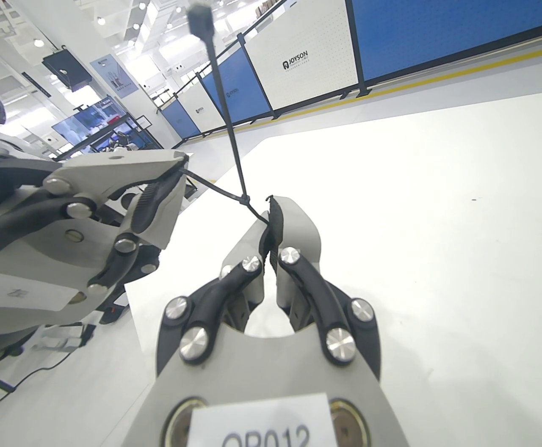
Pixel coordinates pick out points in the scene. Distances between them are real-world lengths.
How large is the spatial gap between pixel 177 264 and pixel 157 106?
5673 millimetres

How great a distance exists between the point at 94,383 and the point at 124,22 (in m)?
6.22

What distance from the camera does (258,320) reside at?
8.70 inches

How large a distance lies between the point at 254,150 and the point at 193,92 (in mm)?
3967

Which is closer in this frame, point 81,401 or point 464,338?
point 464,338

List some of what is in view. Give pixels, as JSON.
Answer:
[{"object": "black zip tie", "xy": [230, 128]}]

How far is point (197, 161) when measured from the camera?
330.9 cm

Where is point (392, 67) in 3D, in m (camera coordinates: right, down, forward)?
(1.154, -1.439, 1.843)

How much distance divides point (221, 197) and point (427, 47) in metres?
2.31

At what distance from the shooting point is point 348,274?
21.3 cm

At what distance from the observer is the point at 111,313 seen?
1.44 m

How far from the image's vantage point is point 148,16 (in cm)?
401.2

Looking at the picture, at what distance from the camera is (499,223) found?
0.594 feet

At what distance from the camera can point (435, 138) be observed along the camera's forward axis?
296 mm

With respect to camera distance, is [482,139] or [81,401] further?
[81,401]

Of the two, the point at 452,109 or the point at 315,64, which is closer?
the point at 452,109

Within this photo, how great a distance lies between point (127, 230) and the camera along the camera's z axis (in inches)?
3.78

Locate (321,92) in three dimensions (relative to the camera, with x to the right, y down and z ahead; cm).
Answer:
(59.6, -154.3, 237.2)
